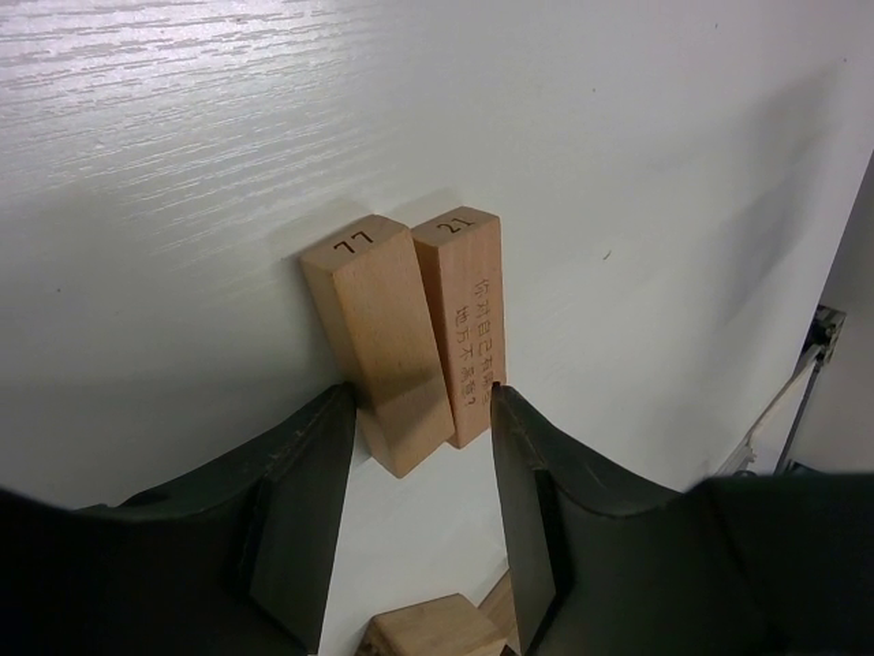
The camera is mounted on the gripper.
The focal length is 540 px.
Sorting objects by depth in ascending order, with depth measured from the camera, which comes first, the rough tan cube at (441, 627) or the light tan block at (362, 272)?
The light tan block
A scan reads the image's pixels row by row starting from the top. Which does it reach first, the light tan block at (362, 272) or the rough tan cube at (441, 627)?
The light tan block
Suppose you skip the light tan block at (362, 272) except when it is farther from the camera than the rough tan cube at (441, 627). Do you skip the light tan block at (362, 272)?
Yes
